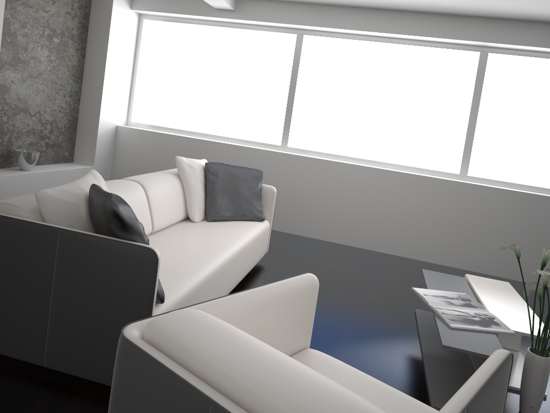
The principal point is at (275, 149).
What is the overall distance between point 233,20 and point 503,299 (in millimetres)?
3924

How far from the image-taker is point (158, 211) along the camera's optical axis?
10.5 ft

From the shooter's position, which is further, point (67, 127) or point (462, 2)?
point (67, 127)

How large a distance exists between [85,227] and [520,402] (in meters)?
2.26

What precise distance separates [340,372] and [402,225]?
11.2ft

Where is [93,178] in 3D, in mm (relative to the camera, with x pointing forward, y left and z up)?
(2517, 968, -155)

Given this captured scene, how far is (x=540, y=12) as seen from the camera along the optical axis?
4202 millimetres

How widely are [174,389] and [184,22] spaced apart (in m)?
5.17

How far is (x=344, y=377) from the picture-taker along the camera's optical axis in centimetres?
165

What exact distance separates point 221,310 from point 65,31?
14.8ft

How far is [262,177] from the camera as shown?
13.2 ft

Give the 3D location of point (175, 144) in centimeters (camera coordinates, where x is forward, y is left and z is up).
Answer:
(555, 116, 6)

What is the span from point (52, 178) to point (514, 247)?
423 cm

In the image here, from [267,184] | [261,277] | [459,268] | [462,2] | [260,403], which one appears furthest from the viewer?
[267,184]

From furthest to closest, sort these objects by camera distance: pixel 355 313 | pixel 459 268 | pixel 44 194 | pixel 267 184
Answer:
pixel 267 184 > pixel 459 268 > pixel 355 313 > pixel 44 194

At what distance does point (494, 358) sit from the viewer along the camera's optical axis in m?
1.34

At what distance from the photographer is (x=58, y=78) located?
5060 millimetres

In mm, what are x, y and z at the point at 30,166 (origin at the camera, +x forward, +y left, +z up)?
(4570, 2364, -162)

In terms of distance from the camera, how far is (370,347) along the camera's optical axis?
2.76 meters

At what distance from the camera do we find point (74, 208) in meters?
2.23

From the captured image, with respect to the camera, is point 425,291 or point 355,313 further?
point 355,313

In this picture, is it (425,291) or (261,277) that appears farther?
(261,277)

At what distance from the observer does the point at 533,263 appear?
15.1ft
